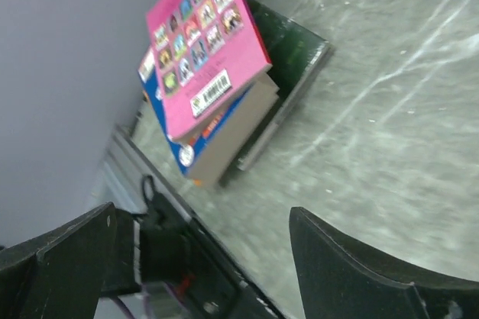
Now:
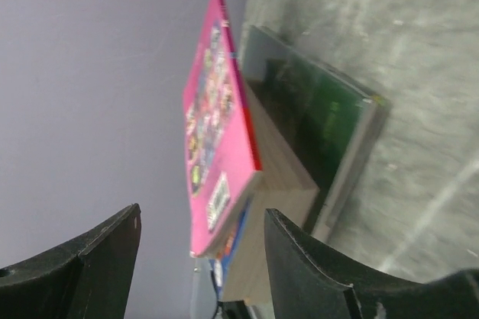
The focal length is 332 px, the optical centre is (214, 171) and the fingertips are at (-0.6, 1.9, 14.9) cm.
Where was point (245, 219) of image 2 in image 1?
[238, 104]
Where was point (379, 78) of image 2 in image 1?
[329, 33]
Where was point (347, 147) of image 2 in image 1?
[306, 70]
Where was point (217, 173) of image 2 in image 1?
[213, 72]
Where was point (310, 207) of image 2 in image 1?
[268, 110]
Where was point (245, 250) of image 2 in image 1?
[229, 134]
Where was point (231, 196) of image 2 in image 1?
[233, 84]
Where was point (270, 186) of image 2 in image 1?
[264, 82]
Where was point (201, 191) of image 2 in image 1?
[180, 91]
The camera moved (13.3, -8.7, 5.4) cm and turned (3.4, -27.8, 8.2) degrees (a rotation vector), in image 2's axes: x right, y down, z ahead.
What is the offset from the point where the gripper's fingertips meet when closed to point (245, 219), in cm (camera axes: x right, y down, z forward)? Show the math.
Match in image 1: (238, 104)
Lens distortion: small
With the camera's turn undone = (238, 104) rotated by (-3.4, 27.8, -8.2) degrees = (408, 99)
Shift in x = 408 − 245 = 163 px
Pixels from centre = 408 − 214 = 194 px
Depth = (focal length × move right − pixels from centre × move ahead) / shift = (332 × 13.3 − 194 × 5.4) / 163 = (4415.6 − 1047.6) / 163 = 3368 / 163 = 20.7 cm
Right of the camera = (x − centre x) × depth / focal length = (245 − 214) × 20.7 / 332 = 1.9 cm
Down from the camera = (y − centre y) × depth / focal length = (219 − 171) × 20.7 / 332 = 3.0 cm
From the fingertips = (right, down, depth) − fingertips = (1.9, 3.0, 20.7) − (-0.6, 1.9, 14.9) = (2.5, 1.1, 5.8) cm
Between the fingers? no
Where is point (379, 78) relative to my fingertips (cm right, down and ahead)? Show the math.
Match in image 1: (329, 33)
Lens distortion: small
With the camera's turn undone = (329, 33) rotated by (-3.4, 27.8, -8.2) degrees = (528, -21)
Shift in x = 528 − 379 = 149 px
Pixels from centre = 528 − 214 = 314 px
Depth = (focal length × move right − pixels from centre × move ahead) / shift = (332 × 13.3 − 314 × 5.4) / 149 = (4415.6 − 1695.6) / 149 = 2720 / 149 = 18.3 cm
Right of the camera = (x − centre x) × depth / focal length = (379 − 214) × 18.3 / 332 = 9.1 cm
Down from the camera = (y − centre y) × depth / focal length = (78 − 171) × 18.3 / 332 = -5.1 cm
From the fingertips = (right, down, depth) − fingertips = (9.1, -5.1, 18.3) − (-0.6, 1.9, 14.9) = (9.7, -7.0, 3.4) cm
Between the fingers? no
